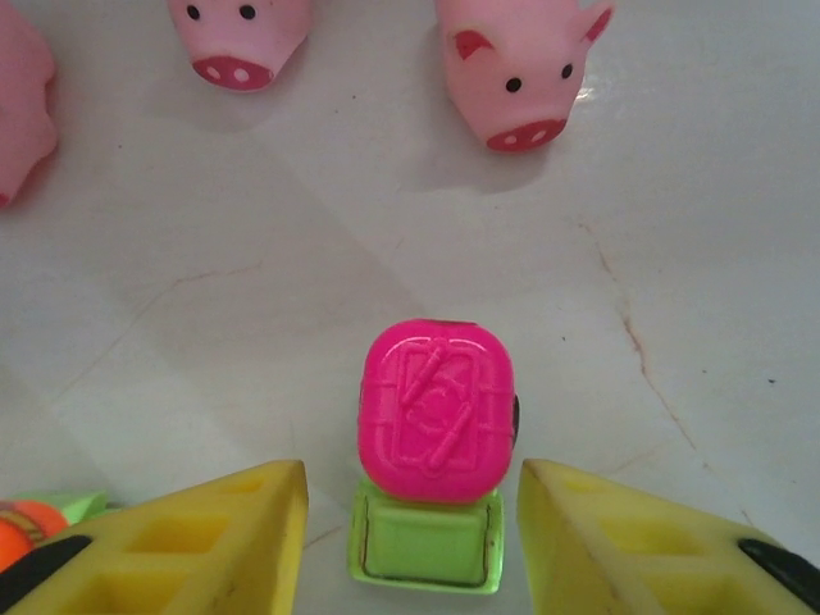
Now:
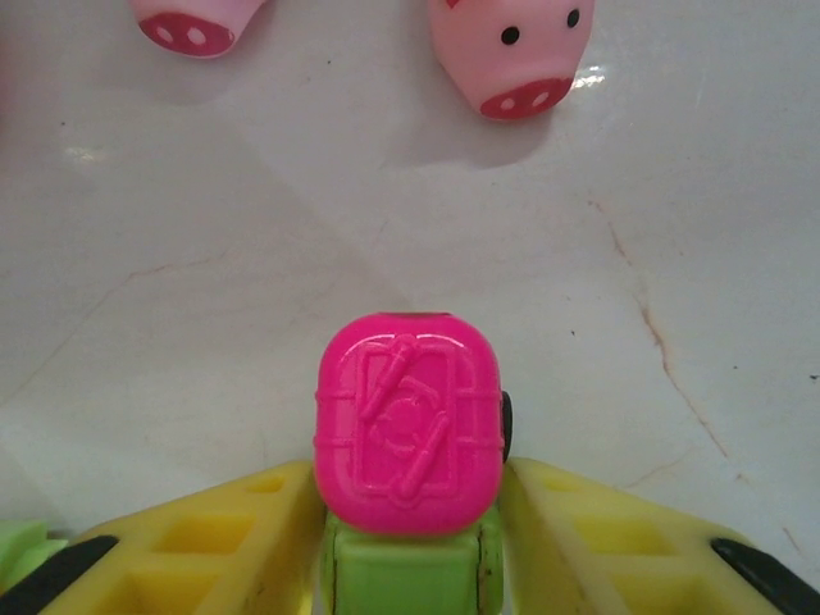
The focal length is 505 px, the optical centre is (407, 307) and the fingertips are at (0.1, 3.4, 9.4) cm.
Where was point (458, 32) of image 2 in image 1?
[469, 80]
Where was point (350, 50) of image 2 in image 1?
[372, 87]
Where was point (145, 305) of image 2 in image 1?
[190, 307]
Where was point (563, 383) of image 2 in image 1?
[554, 382]
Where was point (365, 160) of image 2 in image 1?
[385, 184]
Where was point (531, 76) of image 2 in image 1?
[531, 117]
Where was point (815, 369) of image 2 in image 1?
[773, 374]
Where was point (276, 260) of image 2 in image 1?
[306, 270]
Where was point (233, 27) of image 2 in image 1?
[273, 67]
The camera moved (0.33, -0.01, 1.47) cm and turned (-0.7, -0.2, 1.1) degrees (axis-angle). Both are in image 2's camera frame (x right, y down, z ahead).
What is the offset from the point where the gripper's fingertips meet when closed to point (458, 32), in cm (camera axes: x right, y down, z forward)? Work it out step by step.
Same point in image 1: (469, 80)
Lens distortion: small
Corrected for the turn = (469, 80) rotated by (0.7, 0.2, -1.1) degrees = (467, 71)
Shift in y = 71 - 32 = 39 px
Pixels from centre = 71 - 307 = -236 px
Depth = (focal length * move down - pixels from centre * move ahead) / shift = (505 * (-0.01) - (-236) * 1.47) / 39 = (-5.05 - (-346.92)) / 39 = 341.87 / 39 = 8.8 cm
Right of the camera = (x - centre x) * depth / focal length = (458 - 407) * 8.8 / 505 = 0.9 cm
Down from the camera = (y - centre y) * depth / focal length = (32 - 307) * 8.8 / 505 = -4.8 cm
From the fingertips = (right, down, depth) - fingertips = (0.9, -4.8, 8.8) - (0.1, 3.4, 9.4) = (0.8, -8.2, -0.6) cm
Is that point where the fingertips would close? no
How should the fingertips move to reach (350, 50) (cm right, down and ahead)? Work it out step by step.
Same point in image 1: (372, 87)
Lens distortion: small
Corrected for the turn = (372, 87) rotated by (0.7, 0.2, -1.1) degrees = (369, 80)
Shift in y = 80 - 50 = 30 px
Pixels from centre = 80 - 307 = -227 px
Depth = (focal length * move down - pixels from centre * move ahead) / shift = (505 * (-0.01) - (-227) * 1.47) / 30 = (-5.05 - (-333.69)) / 30 = 328.64 / 30 = 11.0 cm
Right of the camera = (x - centre x) * depth / focal length = (350 - 407) * 11.0 / 505 = -1.2 cm
Down from the camera = (y - centre y) * depth / focal length = (50 - 307) * 11.0 / 505 = -5.6 cm
From the fingertips = (right, down, depth) - fingertips = (-1.2, -5.6, 11.0) - (0.1, 3.4, 9.4) = (-1.3, -9.0, 1.6) cm
Is that point where the fingertips would close? no
